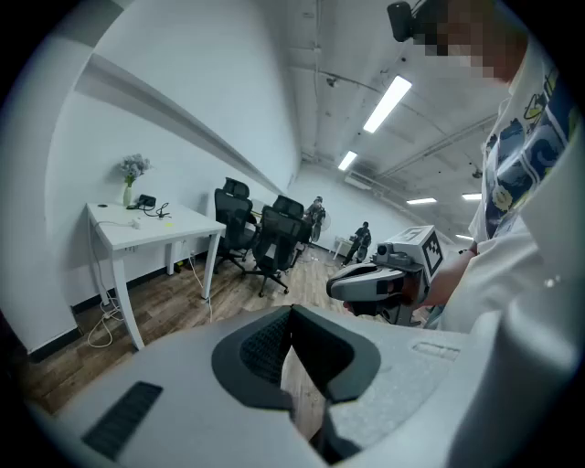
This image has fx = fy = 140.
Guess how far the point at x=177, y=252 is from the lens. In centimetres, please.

About 129.1 centimetres from the camera.

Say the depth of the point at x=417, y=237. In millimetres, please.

Depth: 162 millimetres.

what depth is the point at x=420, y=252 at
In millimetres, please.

Close to 146 millimetres.

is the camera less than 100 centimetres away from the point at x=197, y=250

nope

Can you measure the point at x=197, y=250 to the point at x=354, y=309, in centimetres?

My estimate is 200.8 centimetres.

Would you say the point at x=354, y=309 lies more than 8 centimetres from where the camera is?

yep

